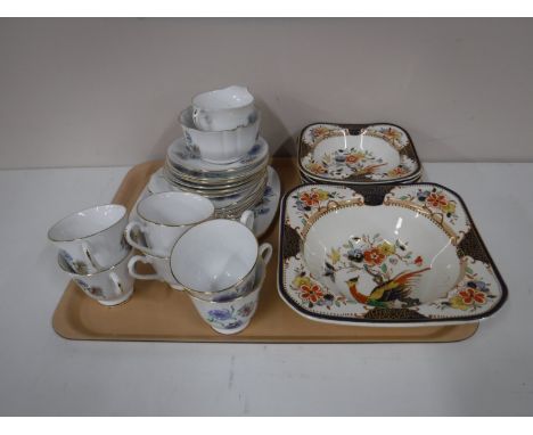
- the white teacup at pixel (218, 257) real width: 71 mm
- larger_object the serving tray at pixel (182, 316) vs the square decorative plate at pixel (385, 256): the serving tray
- the white teacup at pixel (218, 257) length: 101 mm
- larger camera distance the blue floral teacup at pixel (231, 306) or the square decorative plate at pixel (385, 256): the square decorative plate
